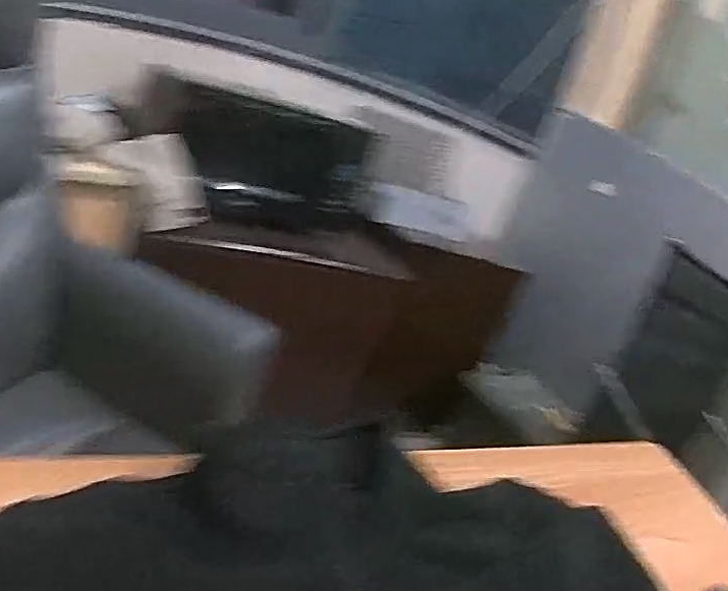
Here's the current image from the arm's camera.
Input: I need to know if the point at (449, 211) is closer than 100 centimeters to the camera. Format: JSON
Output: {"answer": false}
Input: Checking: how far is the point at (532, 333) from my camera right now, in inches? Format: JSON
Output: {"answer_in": 86.0}
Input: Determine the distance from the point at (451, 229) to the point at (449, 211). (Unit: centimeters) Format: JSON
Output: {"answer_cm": 5.6}
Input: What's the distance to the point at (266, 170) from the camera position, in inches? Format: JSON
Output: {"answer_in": 55.0}
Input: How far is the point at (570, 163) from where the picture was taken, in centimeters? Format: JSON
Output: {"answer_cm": 215.1}
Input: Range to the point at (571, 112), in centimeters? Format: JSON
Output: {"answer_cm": 215.9}
